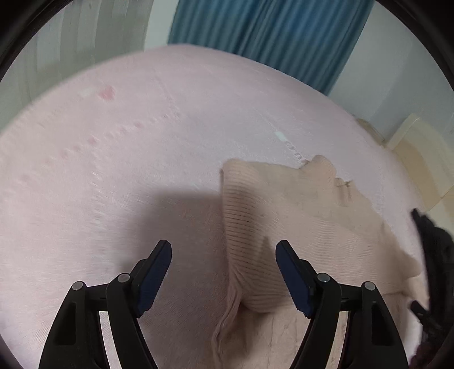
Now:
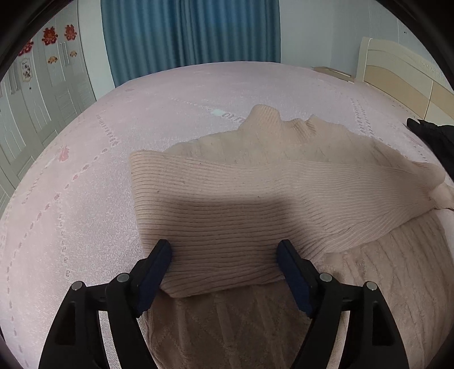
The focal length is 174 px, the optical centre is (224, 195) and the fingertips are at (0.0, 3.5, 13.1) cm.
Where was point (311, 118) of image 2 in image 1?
[350, 184]
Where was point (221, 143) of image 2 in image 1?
[288, 179]
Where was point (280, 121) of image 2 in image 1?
[335, 181]
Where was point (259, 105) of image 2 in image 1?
[323, 156]
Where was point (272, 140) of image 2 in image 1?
[324, 195]
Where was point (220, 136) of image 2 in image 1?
[287, 170]
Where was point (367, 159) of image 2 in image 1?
[374, 237]
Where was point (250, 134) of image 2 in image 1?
[310, 181]
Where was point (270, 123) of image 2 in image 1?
[327, 178]
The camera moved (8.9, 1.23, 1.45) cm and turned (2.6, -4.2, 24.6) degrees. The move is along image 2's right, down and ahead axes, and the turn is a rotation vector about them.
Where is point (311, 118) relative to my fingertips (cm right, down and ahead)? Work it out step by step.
In image 1: (350, 184)
Lens distortion: too large to triangulate
Depth by eye ≈ 23.8 cm
Right of the camera ≈ 14.2 cm
Down from the camera ≈ -12.5 cm
From the fingertips = (right, down, depth) - fingertips = (14.2, -12.5, 23.8) - (0.0, 3.5, 13.1) = (14.2, -16.0, 10.7) cm
Would the fingertips close on that exact spot? no
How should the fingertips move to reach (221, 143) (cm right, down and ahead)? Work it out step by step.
In image 1: (288, 179)
Lens distortion: small
Without the rotation = (288, 179) rotated by (-2.6, 4.2, -24.6) degrees = (291, 158)
Disparity in x = 291 - 221 = 70 px
Pixels from centre = 291 - 224 = 67 px
Depth = (focal length × move right - pixels from centre × move ahead) / disparity = (174 × 8.9 - 67 × 1.45) / 70 = (1548.6 - 97.15) / 70 = 1451.45 / 70 = 20.7 cm
Right of the camera ≈ -0.3 cm
Down from the camera ≈ -6.4 cm
From the fingertips = (right, down, depth) - fingertips = (-0.3, -6.4, 20.7) - (0.0, 3.5, 13.1) = (-0.3, -9.9, 7.6) cm
Would the fingertips close on that exact spot? no
